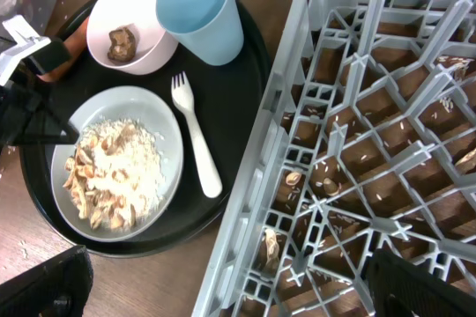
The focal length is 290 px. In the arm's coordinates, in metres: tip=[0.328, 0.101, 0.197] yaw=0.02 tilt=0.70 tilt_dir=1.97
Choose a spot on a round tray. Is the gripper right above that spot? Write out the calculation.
Round tray: pixel (229, 84)
Where the gripper would land: (286, 235)
Offset right in the picture ~ -0.060 m
Offset up in the picture ~ 0.167 m
Picture right, in the arm's axes = (cos(yaw), sin(yaw)) = (cos(0.02), sin(0.02)) = (1.000, 0.020)
Picture up, in the arm's axes = (-sin(yaw), cos(yaw)) = (-0.020, 1.000)
Move = offset right * picture right + offset up * picture up = -0.060 * (1.000, 0.020) + 0.167 * (-0.020, 1.000) = (-0.063, 0.166) m
Goal = tip + move = (0.328, 0.101) + (-0.063, 0.166) = (0.265, 0.267) m
Distance to move = sqrt((-0.063)**2 + 0.166**2) = 0.178 m
Lined up (within 0.02 m)? 0.178 >= 0.02, so no
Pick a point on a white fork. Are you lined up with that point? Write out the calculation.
White fork: pixel (182, 93)
Where the gripper would land: (286, 235)
Offset right in the picture ~ -0.115 m
Offset up in the picture ~ 0.159 m
Picture right, in the arm's axes = (cos(yaw), sin(yaw)) = (cos(0.02), sin(0.02)) = (1.000, 0.020)
Picture up, in the arm's axes = (-sin(yaw), cos(yaw)) = (-0.020, 1.000)
Move = offset right * picture right + offset up * picture up = -0.115 * (1.000, 0.020) + 0.159 * (-0.020, 1.000) = (-0.118, 0.157) m
Goal = tip + move = (0.328, 0.101) + (-0.118, 0.157) = (0.210, 0.258) m
Distance to move = sqrt((-0.118)**2 + 0.157**2) = 0.196 m
Lined up (within 0.02 m)? 0.196 >= 0.02, so no
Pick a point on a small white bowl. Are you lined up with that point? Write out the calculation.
Small white bowl: pixel (115, 13)
Where the gripper would land: (286, 235)
Offset right in the picture ~ -0.207 m
Offset up in the picture ~ 0.277 m
Picture right, in the arm's axes = (cos(yaw), sin(yaw)) = (cos(0.02), sin(0.02)) = (1.000, 0.020)
Picture up, in the arm's axes = (-sin(yaw), cos(yaw)) = (-0.020, 1.000)
Move = offset right * picture right + offset up * picture up = -0.207 * (1.000, 0.020) + 0.277 * (-0.020, 1.000) = (-0.213, 0.273) m
Goal = tip + move = (0.328, 0.101) + (-0.213, 0.273) = (0.115, 0.374) m
Distance to move = sqrt((-0.213)**2 + 0.273**2) = 0.346 m
Lined up (within 0.02 m)? 0.346 >= 0.02, so no
